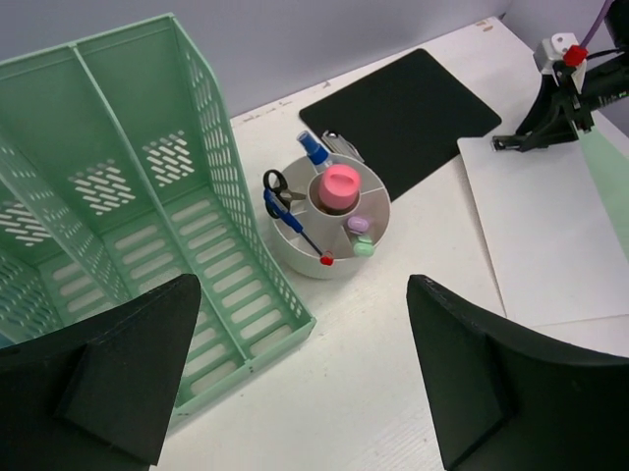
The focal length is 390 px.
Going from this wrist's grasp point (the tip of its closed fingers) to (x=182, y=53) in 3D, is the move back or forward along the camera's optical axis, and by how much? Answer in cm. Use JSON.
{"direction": "forward", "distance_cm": 18.2}

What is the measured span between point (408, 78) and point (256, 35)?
311 mm

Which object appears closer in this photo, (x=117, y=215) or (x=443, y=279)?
(x=117, y=215)

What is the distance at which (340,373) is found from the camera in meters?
0.47

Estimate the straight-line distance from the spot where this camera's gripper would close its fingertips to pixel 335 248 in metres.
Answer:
0.30

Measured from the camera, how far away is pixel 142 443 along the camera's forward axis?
0.338ft

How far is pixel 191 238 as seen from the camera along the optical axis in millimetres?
517

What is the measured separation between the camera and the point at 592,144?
68.4cm

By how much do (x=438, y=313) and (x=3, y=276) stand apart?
43.6 cm

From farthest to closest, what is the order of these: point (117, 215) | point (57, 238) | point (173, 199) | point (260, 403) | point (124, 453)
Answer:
point (173, 199) > point (117, 215) > point (260, 403) > point (57, 238) > point (124, 453)

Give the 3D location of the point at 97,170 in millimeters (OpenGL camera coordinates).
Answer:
(-231, 74, -401)

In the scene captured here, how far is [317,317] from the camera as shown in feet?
1.64

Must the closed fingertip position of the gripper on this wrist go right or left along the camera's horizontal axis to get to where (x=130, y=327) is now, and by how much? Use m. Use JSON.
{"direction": "left", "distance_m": 0.041}

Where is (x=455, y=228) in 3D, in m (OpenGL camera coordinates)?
(0.209, 0.019, -0.579)

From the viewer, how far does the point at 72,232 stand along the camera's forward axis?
359mm

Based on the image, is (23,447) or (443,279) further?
(443,279)

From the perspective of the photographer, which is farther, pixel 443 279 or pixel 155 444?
pixel 443 279

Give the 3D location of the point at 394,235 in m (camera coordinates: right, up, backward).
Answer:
(0.113, 0.008, -0.562)

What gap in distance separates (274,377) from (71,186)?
1.015ft

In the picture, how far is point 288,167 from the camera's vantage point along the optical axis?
0.47 m

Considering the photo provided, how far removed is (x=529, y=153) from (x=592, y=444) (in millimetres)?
708

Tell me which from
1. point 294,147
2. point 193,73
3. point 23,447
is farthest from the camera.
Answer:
point 294,147

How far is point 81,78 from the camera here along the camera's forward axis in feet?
1.00

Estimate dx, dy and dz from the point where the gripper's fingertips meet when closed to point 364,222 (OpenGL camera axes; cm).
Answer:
(5.7, 3.6, -26.7)

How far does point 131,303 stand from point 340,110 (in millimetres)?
593

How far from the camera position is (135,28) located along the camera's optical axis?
300 mm

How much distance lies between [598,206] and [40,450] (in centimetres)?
76.5
